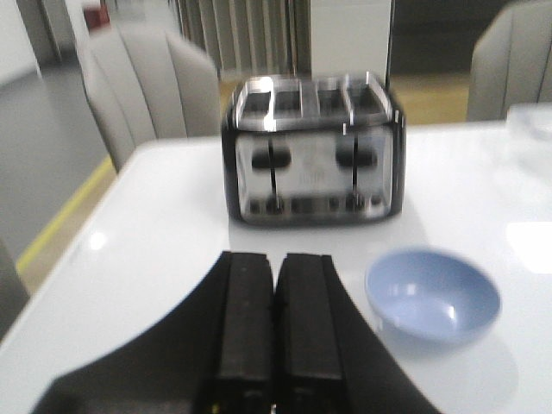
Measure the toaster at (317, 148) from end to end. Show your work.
Real size ≈ 24.6 cm
Endpoints: (223, 152), (404, 146)
Size in pixels = √((404 − 223)² + (152 − 146)²) = 181 px
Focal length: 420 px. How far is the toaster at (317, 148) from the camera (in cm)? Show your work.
Depth = focal length × real size / size in pixels = 420 × 24.6 / 181 = 57.1 cm
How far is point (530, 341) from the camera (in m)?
0.451
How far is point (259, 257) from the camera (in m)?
0.111
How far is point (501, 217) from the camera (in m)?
0.639
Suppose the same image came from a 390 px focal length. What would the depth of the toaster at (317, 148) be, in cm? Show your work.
Depth = focal length × real size / size in pixels = 390 × 24.6 / 181 = 53.0 cm
